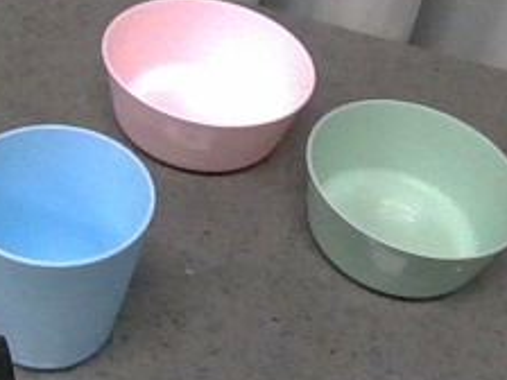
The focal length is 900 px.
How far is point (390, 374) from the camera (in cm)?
42.6
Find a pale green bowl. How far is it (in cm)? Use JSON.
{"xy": [417, 200], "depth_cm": 52.2}
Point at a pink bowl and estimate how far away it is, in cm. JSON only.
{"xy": [211, 80], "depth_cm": 56.4}
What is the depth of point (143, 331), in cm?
41.3
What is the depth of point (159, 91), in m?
0.547
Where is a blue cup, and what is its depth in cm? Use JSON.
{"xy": [50, 200], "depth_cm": 40.1}
